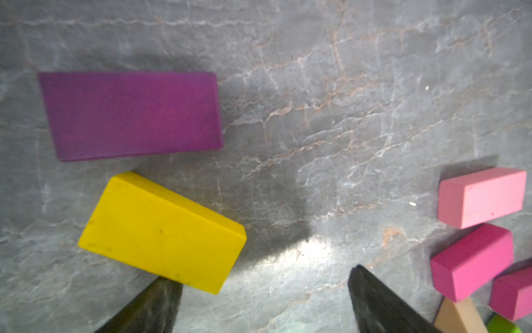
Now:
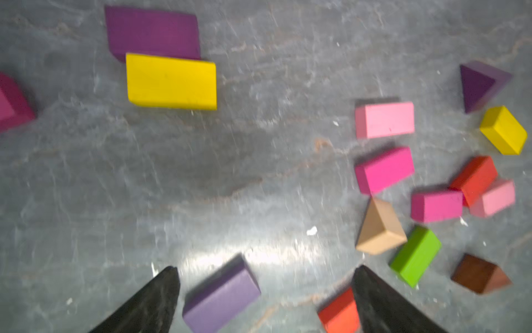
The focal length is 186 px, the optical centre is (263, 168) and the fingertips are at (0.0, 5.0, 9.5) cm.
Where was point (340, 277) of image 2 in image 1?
out of view
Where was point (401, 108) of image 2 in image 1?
[508, 182]
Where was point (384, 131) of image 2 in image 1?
[484, 217]
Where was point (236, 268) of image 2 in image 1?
out of view
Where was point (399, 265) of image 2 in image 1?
out of view
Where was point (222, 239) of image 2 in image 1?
out of view
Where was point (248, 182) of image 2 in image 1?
[291, 303]
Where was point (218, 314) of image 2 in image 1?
out of view
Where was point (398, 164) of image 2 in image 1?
[494, 258]
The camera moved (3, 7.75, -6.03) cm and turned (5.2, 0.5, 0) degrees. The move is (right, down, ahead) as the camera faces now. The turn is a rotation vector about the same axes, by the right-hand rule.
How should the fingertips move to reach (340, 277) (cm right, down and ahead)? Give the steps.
In image 1: out of view, so can't triangulate
Estimated depth ≈ 20.1 cm
Right of the camera ≈ 8.3 cm
Down from the camera ≈ 11.0 cm
Offset = (right, down, depth) - fingertips = (8.3, 11.0, 20.1) - (0.0, 5.0, 9.5) = (8.3, 6.0, 10.6) cm
Between the fingers? no
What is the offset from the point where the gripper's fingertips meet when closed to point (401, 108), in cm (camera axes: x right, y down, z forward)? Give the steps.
In image 1: (508, 182)
Lens distortion: small
With the camera's turn undone = (508, 182) rotated by (-5.2, -0.5, 0) degrees = (506, 199)
Parallax in x = 506 - 401 = 105 px
Pixels from centre = 506 - 263 = 243 px
Depth = (focal length * move right - pixels from centre * move ahead) / parallax = (186 * 3 - 243 * (-6.03)) / 105 = (558 - (-1465.29)) / 105 = 2023.29 / 105 = 19.3 cm
Right of the camera ≈ 14.3 cm
Down from the camera ≈ -5.8 cm
Offset = (right, down, depth) - fingertips = (14.3, -5.8, 19.3) - (0.0, 5.0, 9.5) = (14.3, -10.8, 9.8) cm
Between the fingers? no
